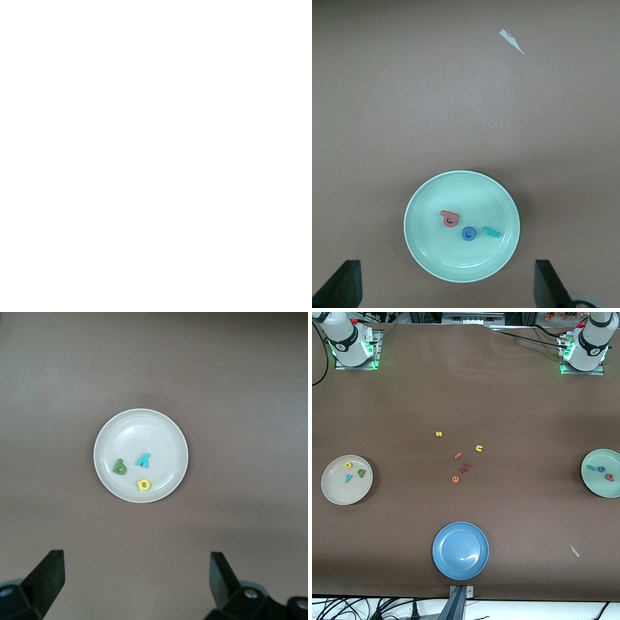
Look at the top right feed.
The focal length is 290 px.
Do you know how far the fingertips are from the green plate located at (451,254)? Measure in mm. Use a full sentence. The straight-line distance between the gripper tips and the green plate located at (451,254) is 379 mm.
